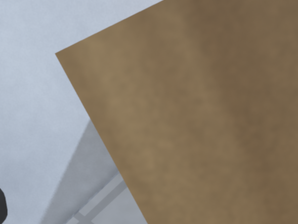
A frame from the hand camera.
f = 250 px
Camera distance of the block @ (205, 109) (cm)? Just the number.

1.8

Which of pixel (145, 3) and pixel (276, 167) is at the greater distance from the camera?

pixel (145, 3)

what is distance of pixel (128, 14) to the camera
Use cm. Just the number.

9.3

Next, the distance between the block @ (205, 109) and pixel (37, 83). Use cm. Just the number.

9.5

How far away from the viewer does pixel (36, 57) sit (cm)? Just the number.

9.6

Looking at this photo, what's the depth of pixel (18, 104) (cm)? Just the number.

10.1

